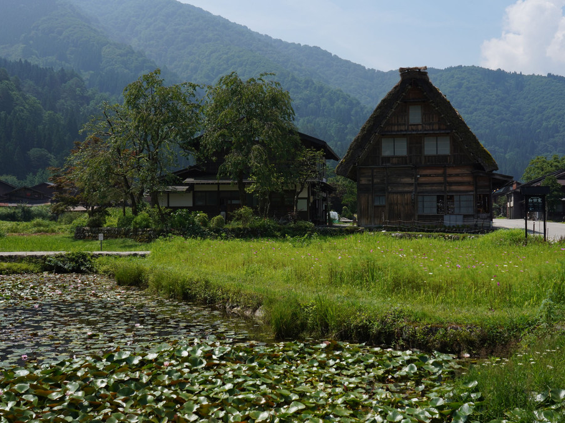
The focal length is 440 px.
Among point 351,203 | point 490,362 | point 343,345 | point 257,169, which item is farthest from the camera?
point 351,203

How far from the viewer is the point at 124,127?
79.2 ft

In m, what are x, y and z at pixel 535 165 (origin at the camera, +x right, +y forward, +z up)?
(39.18, 67.66, 7.10)

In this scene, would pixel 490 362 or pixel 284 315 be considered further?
pixel 284 315

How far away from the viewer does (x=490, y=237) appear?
14260 mm

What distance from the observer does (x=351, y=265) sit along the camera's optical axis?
9332 millimetres

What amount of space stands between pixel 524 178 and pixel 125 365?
7748 centimetres

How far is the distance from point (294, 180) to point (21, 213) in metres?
28.3

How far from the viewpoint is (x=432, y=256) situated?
11004mm

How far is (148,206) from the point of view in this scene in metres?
22.4

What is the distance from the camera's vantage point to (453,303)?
7.29 meters

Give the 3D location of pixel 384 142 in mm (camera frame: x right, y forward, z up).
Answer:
(5571, 24171, 3776)

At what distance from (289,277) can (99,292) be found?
182 inches

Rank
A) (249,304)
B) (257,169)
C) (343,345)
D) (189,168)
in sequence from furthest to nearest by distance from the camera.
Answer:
(189,168) → (257,169) → (249,304) → (343,345)

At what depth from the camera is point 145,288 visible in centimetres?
1126

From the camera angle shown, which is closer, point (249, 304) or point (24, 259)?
point (249, 304)

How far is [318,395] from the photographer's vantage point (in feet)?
14.6

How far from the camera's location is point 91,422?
12.9ft

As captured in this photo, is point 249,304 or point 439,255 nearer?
point 249,304

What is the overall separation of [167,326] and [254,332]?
1.51m

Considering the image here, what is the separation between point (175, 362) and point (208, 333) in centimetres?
176

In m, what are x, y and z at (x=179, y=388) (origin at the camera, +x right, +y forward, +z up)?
(-1.08, 4.68, -1.86)

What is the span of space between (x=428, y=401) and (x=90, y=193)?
78.9 ft
